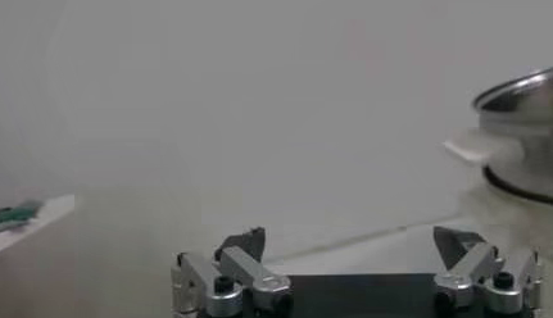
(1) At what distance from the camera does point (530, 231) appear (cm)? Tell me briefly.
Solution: Looking through the camera, point (530, 231) is about 34 cm away.
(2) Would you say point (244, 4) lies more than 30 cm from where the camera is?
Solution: Yes.
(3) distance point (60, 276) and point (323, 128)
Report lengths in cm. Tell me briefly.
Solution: Measured point to point, point (60, 276) and point (323, 128) are 51 cm apart.
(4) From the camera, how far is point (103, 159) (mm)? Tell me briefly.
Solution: Point (103, 159) appears at a camera distance of 713 mm.
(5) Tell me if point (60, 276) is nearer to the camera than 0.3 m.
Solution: No.
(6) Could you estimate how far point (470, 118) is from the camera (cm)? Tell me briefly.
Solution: Relative to the camera, point (470, 118) sits at a depth of 64 cm.
